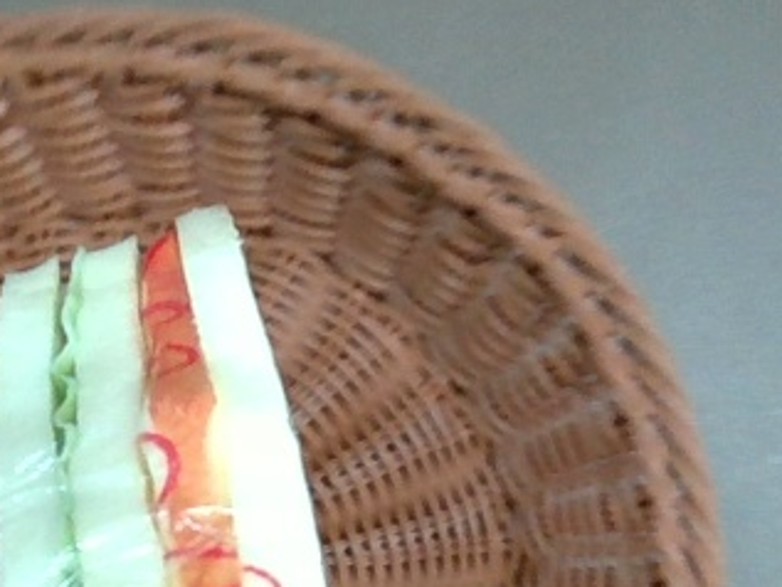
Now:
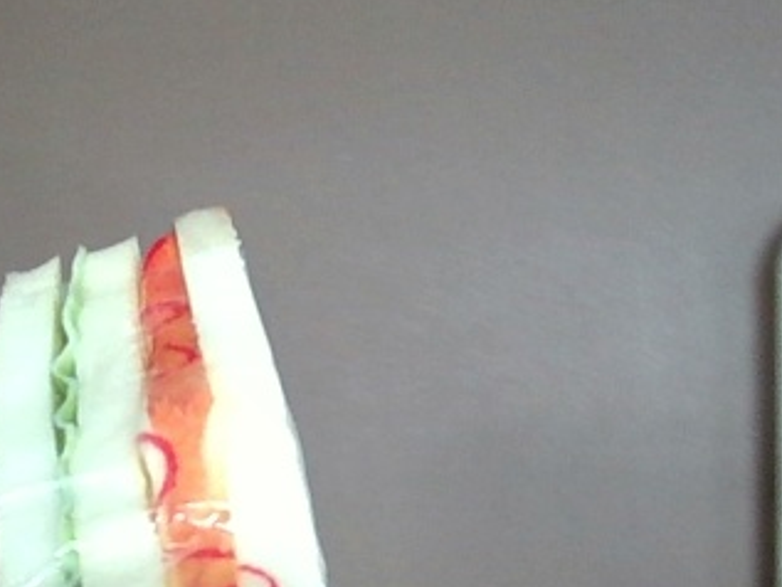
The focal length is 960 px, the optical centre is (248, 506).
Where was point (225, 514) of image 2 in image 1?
moved
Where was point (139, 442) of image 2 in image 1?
moved
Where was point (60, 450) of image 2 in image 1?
moved
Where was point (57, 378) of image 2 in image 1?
moved
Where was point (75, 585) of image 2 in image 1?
moved
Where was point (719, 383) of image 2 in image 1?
out of view
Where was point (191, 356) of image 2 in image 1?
moved
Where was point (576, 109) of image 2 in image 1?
out of view
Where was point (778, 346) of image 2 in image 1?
out of view
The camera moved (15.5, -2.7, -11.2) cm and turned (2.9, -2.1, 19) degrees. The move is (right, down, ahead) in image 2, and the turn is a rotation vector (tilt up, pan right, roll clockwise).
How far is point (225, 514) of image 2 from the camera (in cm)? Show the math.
In image 1: it moved, so can't triangulate
Estimated depth ~ 13.1 cm
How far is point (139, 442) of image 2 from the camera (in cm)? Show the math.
In image 1: it moved, so can't triangulate
Estimated depth ~ 13.6 cm
